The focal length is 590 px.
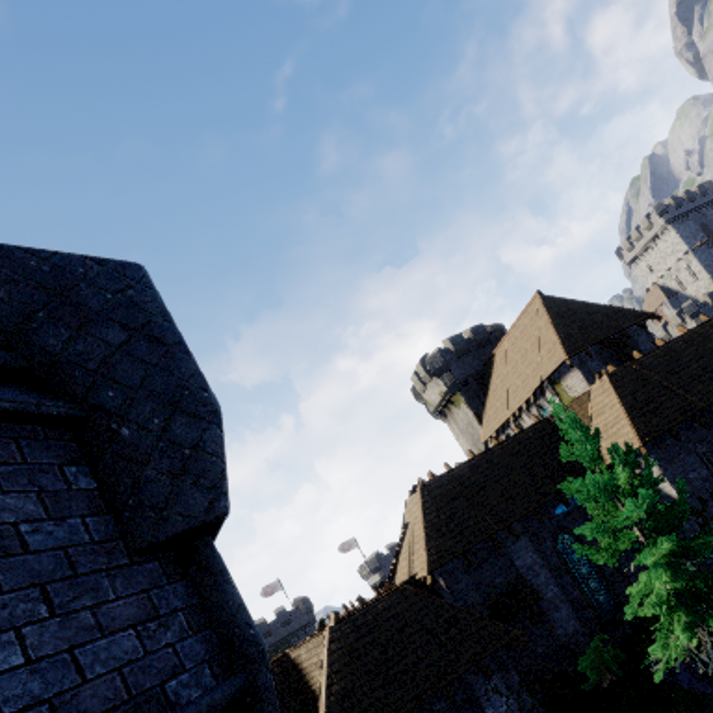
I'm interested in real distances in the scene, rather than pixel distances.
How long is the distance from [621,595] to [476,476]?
7.51 metres

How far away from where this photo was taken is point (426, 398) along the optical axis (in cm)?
5357

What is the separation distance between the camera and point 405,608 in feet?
63.0

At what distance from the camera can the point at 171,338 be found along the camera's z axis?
387 centimetres

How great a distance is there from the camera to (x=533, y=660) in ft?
67.4

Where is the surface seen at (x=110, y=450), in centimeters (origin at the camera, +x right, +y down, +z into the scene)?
(-133, 54, 337)

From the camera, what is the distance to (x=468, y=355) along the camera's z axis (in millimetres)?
49432

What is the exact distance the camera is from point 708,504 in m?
20.9

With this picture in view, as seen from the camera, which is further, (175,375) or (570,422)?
(570,422)

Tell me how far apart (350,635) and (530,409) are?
24.6m

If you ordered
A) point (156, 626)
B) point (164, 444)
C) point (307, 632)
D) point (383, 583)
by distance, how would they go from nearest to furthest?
point (156, 626), point (164, 444), point (383, 583), point (307, 632)

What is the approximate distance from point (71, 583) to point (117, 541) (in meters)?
0.42

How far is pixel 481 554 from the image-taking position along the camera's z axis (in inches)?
872

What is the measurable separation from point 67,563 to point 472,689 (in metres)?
17.9

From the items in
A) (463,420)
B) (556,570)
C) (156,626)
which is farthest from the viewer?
(463,420)

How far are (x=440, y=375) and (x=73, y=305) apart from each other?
150 ft

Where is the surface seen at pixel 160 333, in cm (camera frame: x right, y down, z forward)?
(-119, -11, 387)

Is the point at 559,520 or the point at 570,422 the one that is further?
the point at 559,520

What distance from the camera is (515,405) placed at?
1586 inches

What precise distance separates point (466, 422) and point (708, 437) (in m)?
27.5

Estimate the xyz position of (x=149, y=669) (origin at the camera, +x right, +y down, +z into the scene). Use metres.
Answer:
(-0.96, 1.47, 2.71)

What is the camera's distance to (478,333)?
49.9 m

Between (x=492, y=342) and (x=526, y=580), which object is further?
(x=492, y=342)
